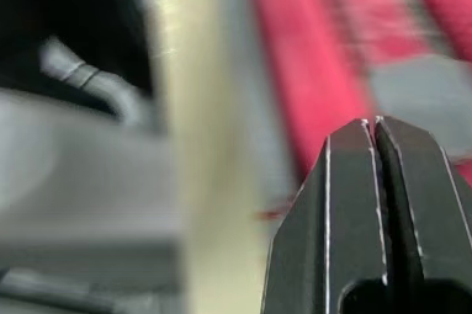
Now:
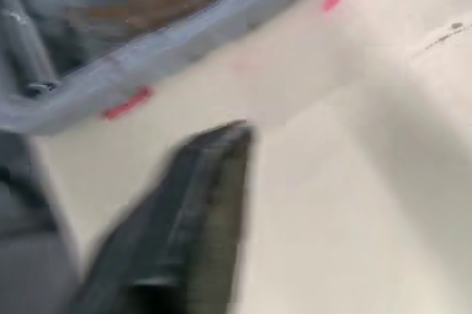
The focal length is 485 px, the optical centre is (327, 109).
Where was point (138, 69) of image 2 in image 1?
out of view
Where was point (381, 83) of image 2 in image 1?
out of view
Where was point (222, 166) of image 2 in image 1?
on the gripper
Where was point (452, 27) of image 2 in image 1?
out of view
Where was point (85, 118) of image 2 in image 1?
out of view
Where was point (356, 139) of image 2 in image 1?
out of view
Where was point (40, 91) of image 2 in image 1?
out of view
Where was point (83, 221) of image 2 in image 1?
out of view
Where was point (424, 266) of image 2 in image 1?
out of view
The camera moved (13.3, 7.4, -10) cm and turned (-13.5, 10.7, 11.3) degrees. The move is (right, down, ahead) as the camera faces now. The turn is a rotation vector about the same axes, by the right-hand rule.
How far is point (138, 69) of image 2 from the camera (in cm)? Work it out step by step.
Match in image 1: out of view, so can't triangulate
Depth ≈ 17.7 cm
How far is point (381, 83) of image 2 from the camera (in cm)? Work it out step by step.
Match in image 1: out of view, so can't triangulate
Depth ≈ 18.7 cm
